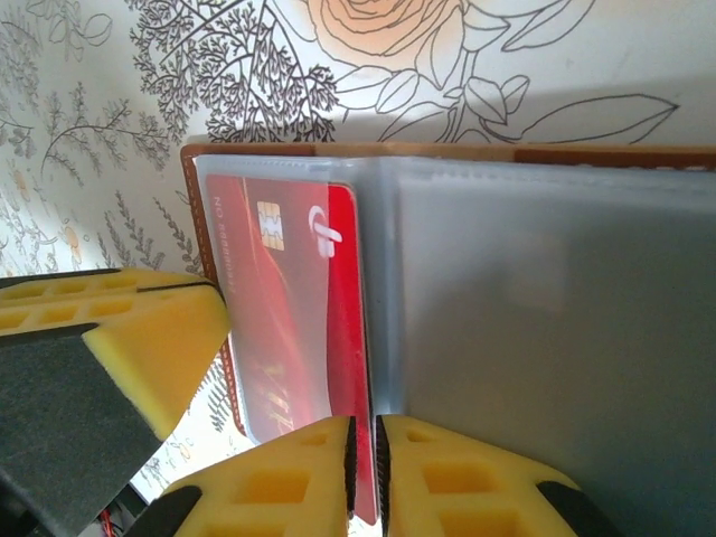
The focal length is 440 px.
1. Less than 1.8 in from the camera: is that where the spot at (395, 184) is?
nope
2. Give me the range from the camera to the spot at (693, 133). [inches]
2.3
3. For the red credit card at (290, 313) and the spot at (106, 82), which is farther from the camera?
spot at (106, 82)
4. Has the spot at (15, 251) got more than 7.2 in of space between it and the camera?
yep
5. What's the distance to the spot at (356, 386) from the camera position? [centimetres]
9.4
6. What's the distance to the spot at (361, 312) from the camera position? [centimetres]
8.7
